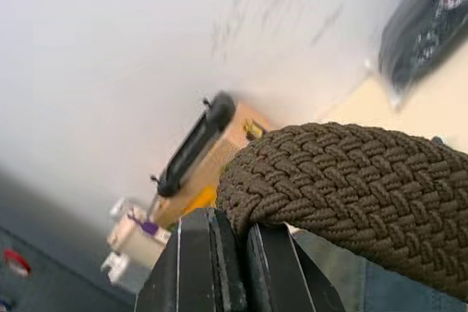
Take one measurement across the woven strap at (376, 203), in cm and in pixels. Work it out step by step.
Actual span: about 2.9 cm
Edges: (361, 254), (399, 132)
Span in pixels = sqrt((399 - 361)^2 + (254 - 132)^2) = 128 px
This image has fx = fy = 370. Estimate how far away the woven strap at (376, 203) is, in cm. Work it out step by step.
Distance from the camera = focal length * actual span / span in pixels = 370 * 2.9 / 128 = 8.4 cm
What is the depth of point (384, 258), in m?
0.08
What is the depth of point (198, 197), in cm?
66.4
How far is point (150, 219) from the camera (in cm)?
73.8
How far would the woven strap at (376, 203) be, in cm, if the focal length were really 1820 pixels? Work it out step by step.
Distance from the camera = focal length * actual span / span in pixels = 1820 * 2.9 / 128 = 41.2 cm
